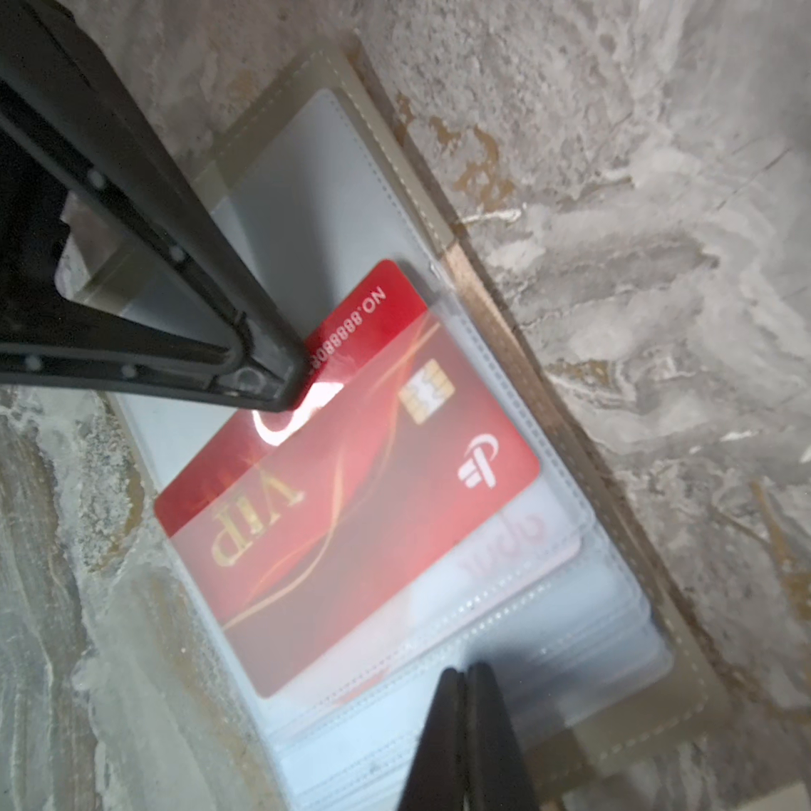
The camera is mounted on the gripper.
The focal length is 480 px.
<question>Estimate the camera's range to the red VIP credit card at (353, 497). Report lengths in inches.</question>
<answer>4.1</answer>
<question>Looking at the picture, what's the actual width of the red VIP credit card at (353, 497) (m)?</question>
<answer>0.044</answer>
